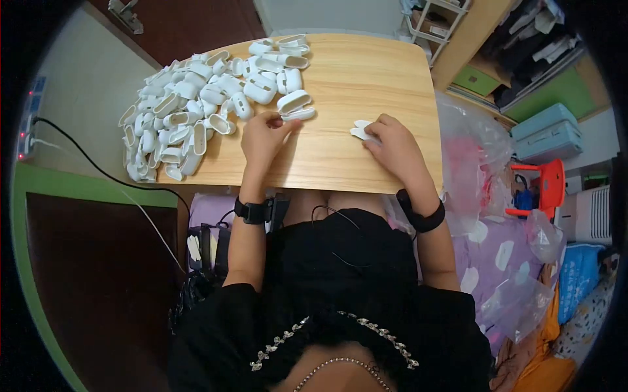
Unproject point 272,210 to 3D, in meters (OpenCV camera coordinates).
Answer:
(-0.081, 0.013, 0.342)

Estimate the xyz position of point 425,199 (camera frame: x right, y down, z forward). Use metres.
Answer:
(0.156, -0.004, 0.265)

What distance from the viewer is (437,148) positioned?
0.353m

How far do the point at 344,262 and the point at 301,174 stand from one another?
0.673 feet

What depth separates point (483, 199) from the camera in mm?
755

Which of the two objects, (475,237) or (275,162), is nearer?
(275,162)

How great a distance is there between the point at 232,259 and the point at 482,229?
0.713 meters

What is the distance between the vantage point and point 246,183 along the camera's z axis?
0.308m

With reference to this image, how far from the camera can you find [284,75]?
13.75 inches

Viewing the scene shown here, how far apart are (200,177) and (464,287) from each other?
828 mm

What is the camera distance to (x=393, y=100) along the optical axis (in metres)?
0.360

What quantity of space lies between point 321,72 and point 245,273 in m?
0.428

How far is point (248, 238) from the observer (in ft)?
1.040

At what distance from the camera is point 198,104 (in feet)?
1.149

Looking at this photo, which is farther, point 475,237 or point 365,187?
point 475,237

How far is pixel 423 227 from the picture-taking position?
0.295 m

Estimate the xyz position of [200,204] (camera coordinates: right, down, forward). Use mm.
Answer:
(-356, 5, 532)

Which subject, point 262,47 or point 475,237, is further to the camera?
point 475,237

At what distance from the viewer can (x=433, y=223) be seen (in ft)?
0.945

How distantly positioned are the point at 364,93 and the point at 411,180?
0.220 meters

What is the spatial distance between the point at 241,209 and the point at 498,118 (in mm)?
1560
